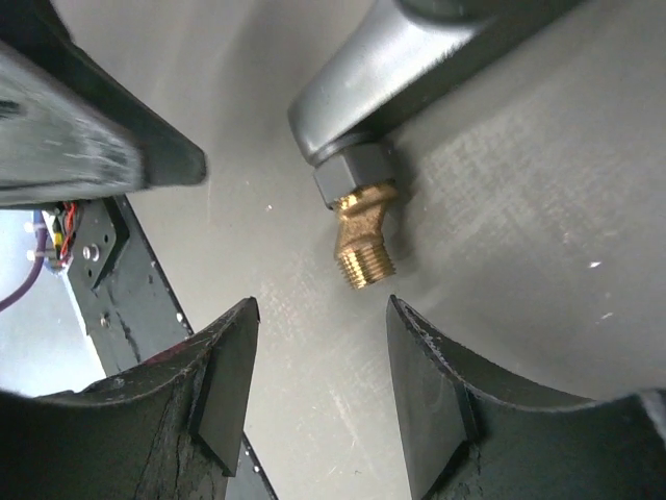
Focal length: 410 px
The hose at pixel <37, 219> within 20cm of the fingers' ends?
no
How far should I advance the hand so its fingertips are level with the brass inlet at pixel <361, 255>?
That'd be 1.3cm.
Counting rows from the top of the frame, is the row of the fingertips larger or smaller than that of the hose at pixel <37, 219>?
The row number is larger for the fingertips.
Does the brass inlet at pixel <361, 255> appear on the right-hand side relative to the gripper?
yes
